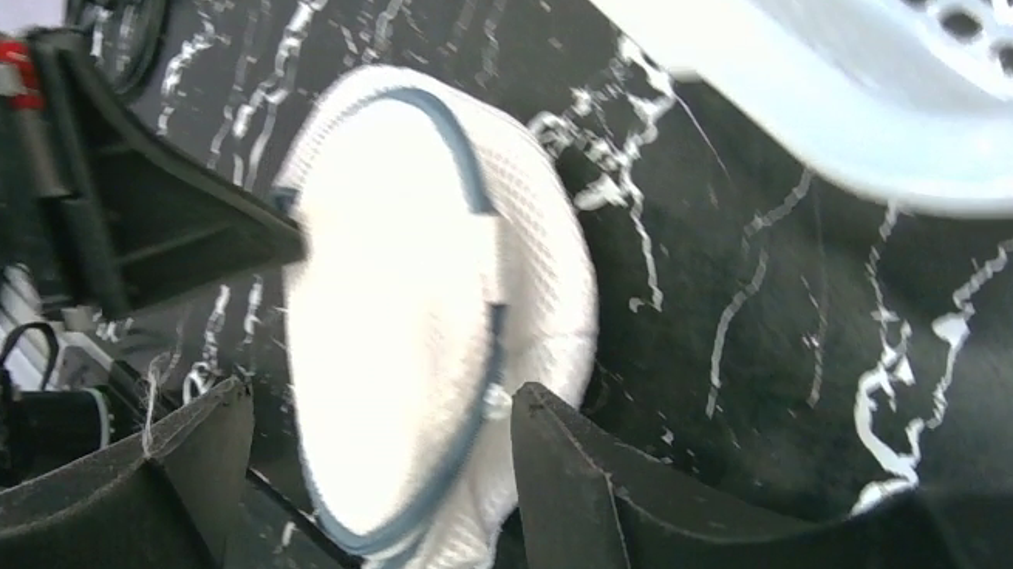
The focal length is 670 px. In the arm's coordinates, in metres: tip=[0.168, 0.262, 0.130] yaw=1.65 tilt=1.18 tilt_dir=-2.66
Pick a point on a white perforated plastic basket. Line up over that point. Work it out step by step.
White perforated plastic basket: pixel (877, 42)
Going straight down, the gripper lands at: (621, 399)
Gap right in the image ≈ 0.085 m
Gap up in the image ≈ 0.100 m
Image right, in the arm's axes = (cos(yaw), sin(yaw)) = (cos(1.65), sin(1.65)) = (-0.079, 0.997)
Image up, in the arm's axes = (-sin(yaw), cos(yaw)) = (-0.997, -0.079)
Move = gap right × image right + gap up × image up = 0.085 × (-0.079, 0.997) + 0.100 × (-0.997, -0.079) = (-0.106, 0.077) m
New position = tip + move = (0.168, 0.262) + (-0.106, 0.077) = (0.062, 0.339) m
Distance to move = √((-0.106)² + 0.077²) = 0.131 m
Already lined up (within 0.02 m)? 0.131 ≥ 0.02, so no
